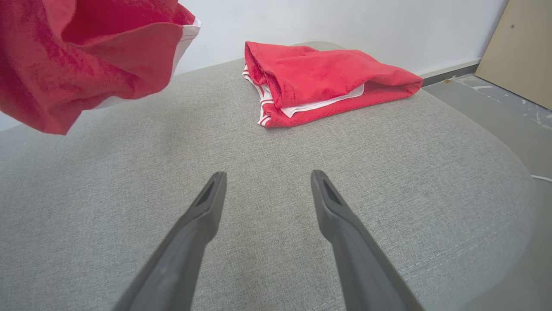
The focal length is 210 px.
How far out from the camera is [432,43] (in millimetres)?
737

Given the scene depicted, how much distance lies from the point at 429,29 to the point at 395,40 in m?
0.136

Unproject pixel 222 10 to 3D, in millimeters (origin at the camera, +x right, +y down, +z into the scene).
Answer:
(-138, -410, 527)

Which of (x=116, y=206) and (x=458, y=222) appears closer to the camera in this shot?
(x=458, y=222)

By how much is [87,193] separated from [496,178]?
1.393 feet

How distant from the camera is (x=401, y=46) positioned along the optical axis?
2.350 feet

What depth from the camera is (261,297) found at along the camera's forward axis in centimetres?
15.5

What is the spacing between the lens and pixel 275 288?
15.8cm

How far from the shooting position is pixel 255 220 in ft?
0.622

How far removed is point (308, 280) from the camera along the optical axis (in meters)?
0.160

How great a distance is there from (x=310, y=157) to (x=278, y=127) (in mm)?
60

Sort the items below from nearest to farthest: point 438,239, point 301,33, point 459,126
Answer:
point 438,239 < point 459,126 < point 301,33

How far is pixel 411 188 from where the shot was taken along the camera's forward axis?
0.197m

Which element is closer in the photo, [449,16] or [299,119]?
[299,119]

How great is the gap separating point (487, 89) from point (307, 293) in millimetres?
1139

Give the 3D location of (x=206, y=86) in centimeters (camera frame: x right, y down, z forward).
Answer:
(-11.8, -14.4, 35.3)

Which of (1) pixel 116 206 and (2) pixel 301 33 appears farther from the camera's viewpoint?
(2) pixel 301 33

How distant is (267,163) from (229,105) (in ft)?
0.412

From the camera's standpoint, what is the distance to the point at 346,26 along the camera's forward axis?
0.632 metres

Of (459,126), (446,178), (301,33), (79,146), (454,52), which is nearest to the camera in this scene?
(446,178)

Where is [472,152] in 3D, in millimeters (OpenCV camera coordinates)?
(209, -21, 218)

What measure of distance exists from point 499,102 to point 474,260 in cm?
95.2

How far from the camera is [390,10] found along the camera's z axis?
63.2cm
